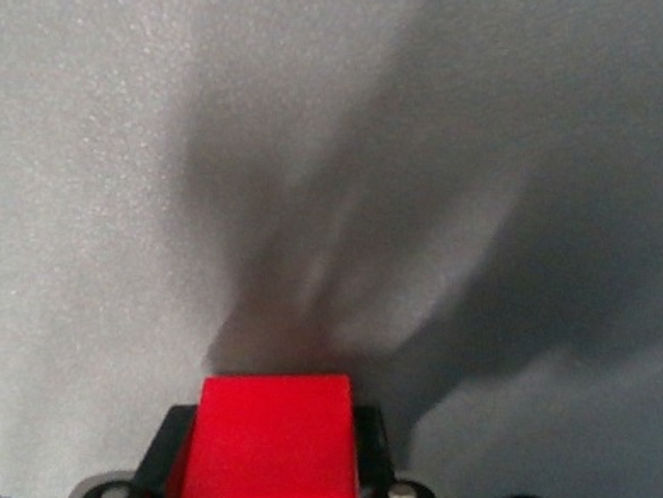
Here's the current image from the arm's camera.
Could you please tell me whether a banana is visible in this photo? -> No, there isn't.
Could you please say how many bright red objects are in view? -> There is one bright red object in view.
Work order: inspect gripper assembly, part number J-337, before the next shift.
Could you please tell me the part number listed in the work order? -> J-337
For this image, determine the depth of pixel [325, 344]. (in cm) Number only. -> 15.0
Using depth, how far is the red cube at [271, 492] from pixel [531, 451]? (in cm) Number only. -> 6.9
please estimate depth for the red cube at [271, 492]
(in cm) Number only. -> 12.7
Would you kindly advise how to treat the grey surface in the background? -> Avoid scratching or scraping it.
